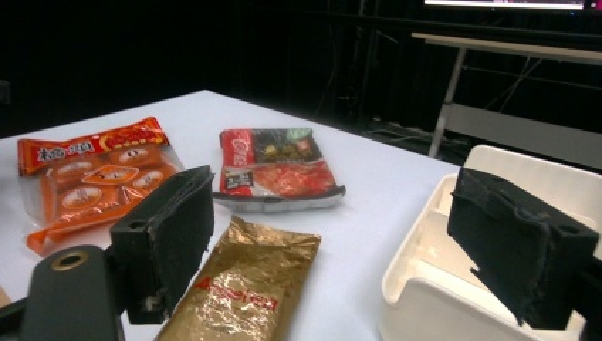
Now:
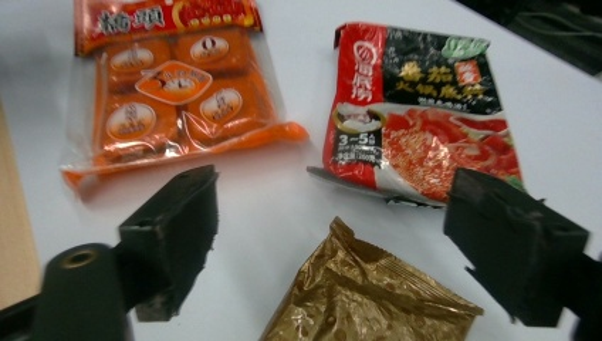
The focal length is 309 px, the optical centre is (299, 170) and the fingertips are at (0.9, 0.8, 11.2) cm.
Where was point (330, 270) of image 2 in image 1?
[234, 244]
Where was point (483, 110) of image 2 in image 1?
[313, 158]
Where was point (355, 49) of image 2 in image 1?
[233, 143]
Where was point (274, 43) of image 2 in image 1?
[179, 150]
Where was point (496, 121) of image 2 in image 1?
[320, 162]
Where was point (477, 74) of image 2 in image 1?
[308, 144]
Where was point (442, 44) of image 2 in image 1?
[285, 134]
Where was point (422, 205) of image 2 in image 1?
[282, 200]
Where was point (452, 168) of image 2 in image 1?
[294, 181]
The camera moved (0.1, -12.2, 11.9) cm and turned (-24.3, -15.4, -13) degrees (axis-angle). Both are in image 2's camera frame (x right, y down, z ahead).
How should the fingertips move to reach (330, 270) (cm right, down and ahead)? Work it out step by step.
Match in image 1: (234, 244)
Lens distortion: small
Without the rotation = (234, 244) rotated by (24.3, 15.4, 13) degrees = (319, 104)
Shift in y = 104 - 270 = -166 px
Pixels from centre = 104 - 170 = -66 px
Depth = (focal length * move down - pixels from centre * move ahead) / shift = (309 * (-12.2) - (-66) * 11.9) / (-166) = (-3769.8 - (-785.4)) / (-166) = -2984.4 / (-166) = 18.0 cm
Right of the camera = (x - centre x) * depth / focal length = (330 - 299) * 18.0 / 309 = 1.8 cm
Down from the camera = (y - centre y) * depth / focal length = (270 - 170) * 18.0 / 309 = 5.8 cm
From the fingertips = (right, down, depth) - fingertips = (1.8, 5.8, 18.0) - (0.9, 0.8, 11.2) = (0.9, 5.0, 6.8) cm
Between the fingers? no
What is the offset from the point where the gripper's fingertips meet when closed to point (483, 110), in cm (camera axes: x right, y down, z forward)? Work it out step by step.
Match in image 1: (313, 158)
Lens distortion: small
Without the rotation = (313, 158) rotated by (24.3, 15.4, 13) degrees = (427, 26)
Shift in y = 26 - 110 = -84 px
Pixels from centre = 26 - 170 = -144 px
Depth = (focal length * move down - pixels from centre * move ahead) / shift = (309 * (-12.2) - (-144) * 11.9) / (-84) = (-3769.8 - (-1713.6)) / (-84) = -2056.2 / (-84) = 24.5 cm
Right of the camera: about 14.7 cm
Down from the camera: about -4.9 cm
From the fingertips = (right, down, depth) - fingertips = (14.7, -4.9, 24.5) - (0.9, 0.8, 11.2) = (13.8, -5.7, 13.3) cm
Between the fingers? no
